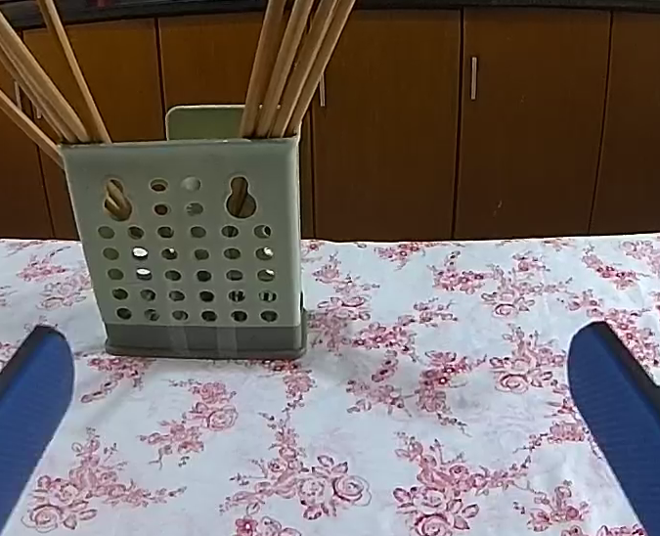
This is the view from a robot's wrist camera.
**Which one's nearer, the holder seen at (196,243) or the surface at (456,7)?
1: the surface at (456,7)
2: the holder seen at (196,243)**
2

**Between the surface at (281,452) and the surface at (567,192), which is at greater depth?
1: the surface at (281,452)
2: the surface at (567,192)**
2

**What is the true 3D distance from the surface at (456,7) to the holder seen at (196,243)?
1: 245.9 centimeters
2: 124.6 centimeters**
2

**Find which of the surface at (263,79) and the surface at (446,100) lies farther from the camera.
1: the surface at (263,79)
2: the surface at (446,100)**
2

**Out of the surface at (551,458) and the surface at (360,396), which is closer in?
1: the surface at (360,396)
2: the surface at (551,458)**
2

**I'd like to know the distance between the surface at (360,396) and the surface at (551,458).
1: 11.4 centimeters
2: 5.3 centimeters**
1

